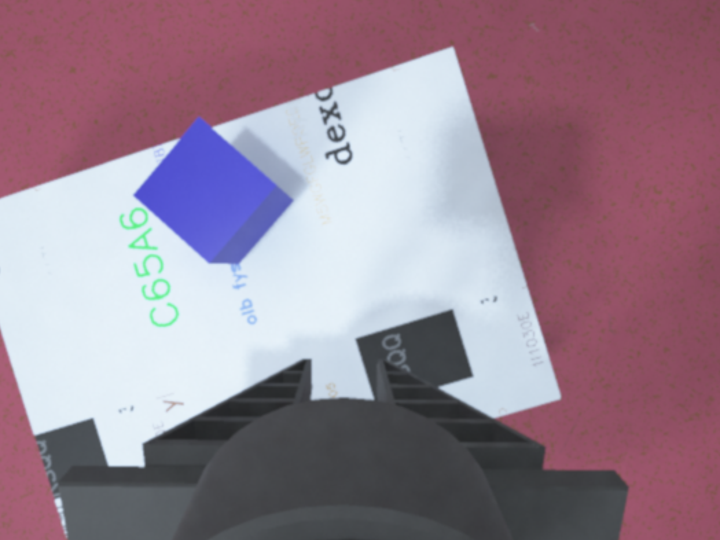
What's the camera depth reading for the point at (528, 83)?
It's 8.0 inches away.
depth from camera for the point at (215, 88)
It's 8.1 inches away.
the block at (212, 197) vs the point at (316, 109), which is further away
I think the point at (316, 109).
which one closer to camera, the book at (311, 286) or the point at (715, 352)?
Closer: the book at (311, 286)
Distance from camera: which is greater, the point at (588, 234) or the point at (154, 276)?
The point at (588, 234) is the more distant one.
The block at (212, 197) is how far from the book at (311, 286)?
Estimated: 2.0 inches.
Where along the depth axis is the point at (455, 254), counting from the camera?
It's roughly 6.7 inches from the lens.
